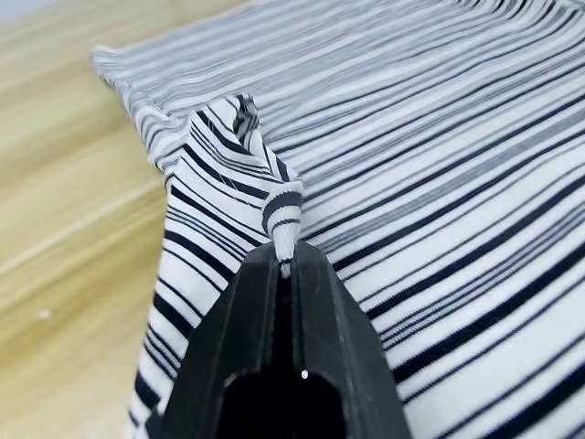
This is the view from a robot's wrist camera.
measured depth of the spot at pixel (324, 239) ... 11 cm.
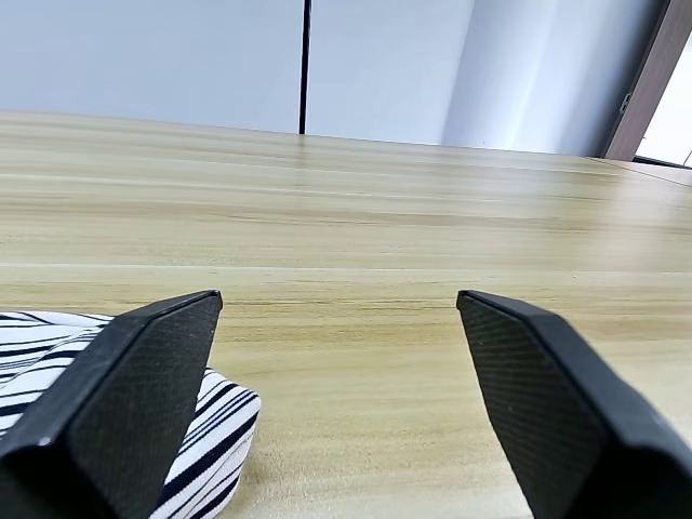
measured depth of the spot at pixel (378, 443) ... 12 cm.
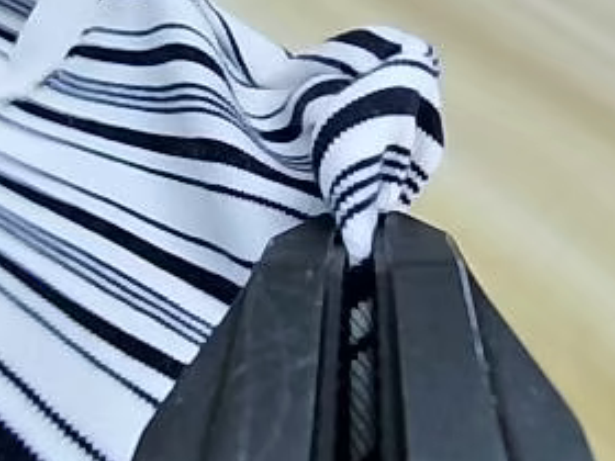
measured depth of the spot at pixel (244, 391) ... 6 cm.
